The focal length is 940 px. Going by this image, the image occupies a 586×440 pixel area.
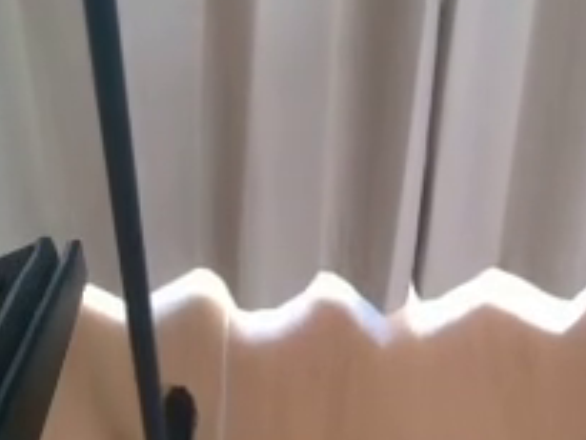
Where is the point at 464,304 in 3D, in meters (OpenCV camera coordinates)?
(0.249, 0.121, 1.346)

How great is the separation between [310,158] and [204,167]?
13.1cm

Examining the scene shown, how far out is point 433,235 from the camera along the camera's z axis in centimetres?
121.4

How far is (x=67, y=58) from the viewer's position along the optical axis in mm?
1091

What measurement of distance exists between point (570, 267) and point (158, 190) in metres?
0.563

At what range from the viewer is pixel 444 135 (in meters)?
1.121

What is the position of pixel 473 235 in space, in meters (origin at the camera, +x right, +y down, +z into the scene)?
(0.242, 0.021, 1.253)

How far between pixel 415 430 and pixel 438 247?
24.1cm

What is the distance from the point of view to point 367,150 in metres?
1.175

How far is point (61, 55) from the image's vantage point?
1.090 metres

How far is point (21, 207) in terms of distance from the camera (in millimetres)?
1236

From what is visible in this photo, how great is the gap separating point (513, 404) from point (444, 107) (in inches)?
15.79

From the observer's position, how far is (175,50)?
108.8cm

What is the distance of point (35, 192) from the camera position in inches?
48.29

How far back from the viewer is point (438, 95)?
1092mm

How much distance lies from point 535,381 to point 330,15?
1.796 feet

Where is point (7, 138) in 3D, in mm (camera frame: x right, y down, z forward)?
(-343, -97, 1171)

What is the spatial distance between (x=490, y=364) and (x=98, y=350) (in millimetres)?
533
